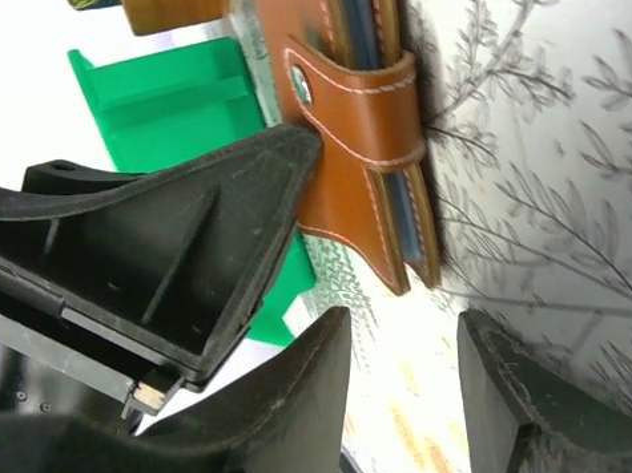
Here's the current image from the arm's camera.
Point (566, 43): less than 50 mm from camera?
No.

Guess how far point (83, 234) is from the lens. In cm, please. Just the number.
19.8

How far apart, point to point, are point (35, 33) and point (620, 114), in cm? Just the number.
74.2

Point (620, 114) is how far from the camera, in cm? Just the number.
7.3

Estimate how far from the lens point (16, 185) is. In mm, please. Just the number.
699

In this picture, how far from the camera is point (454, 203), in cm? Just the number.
13.3

